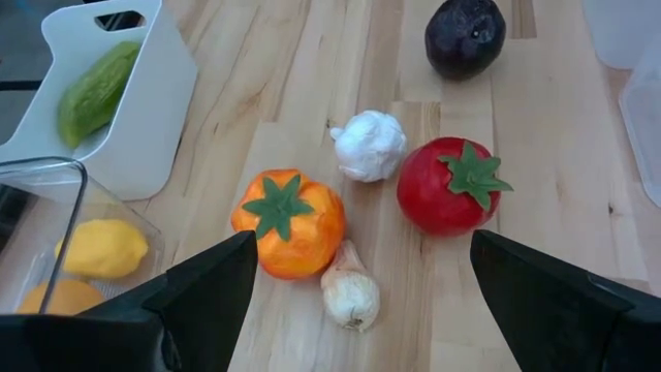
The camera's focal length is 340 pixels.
left or right the red tomato near (449, 186):
right
gripper lateral delta to the orange pepper near (289, 223):
3.9 cm left
